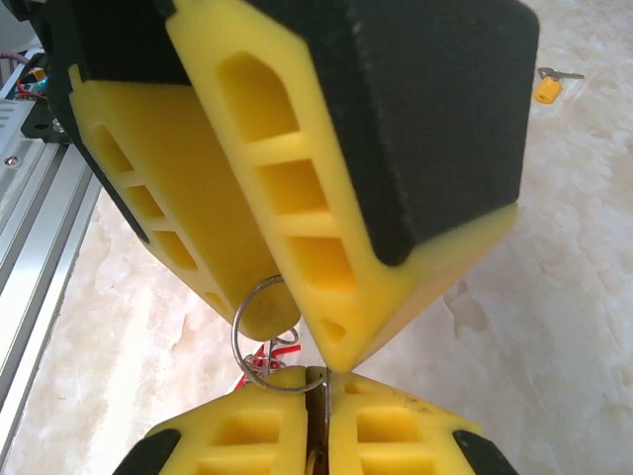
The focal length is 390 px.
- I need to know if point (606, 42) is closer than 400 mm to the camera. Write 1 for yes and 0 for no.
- 0
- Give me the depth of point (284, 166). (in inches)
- It's roughly 2.0 in from the lens.
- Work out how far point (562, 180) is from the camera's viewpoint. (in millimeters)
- The camera is 350 mm from point (562, 180).
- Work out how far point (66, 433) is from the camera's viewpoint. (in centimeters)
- Its depth is about 21.6 cm.
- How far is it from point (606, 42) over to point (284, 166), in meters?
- Straight line: 0.631 m.
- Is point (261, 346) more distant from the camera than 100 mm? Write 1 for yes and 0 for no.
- 1
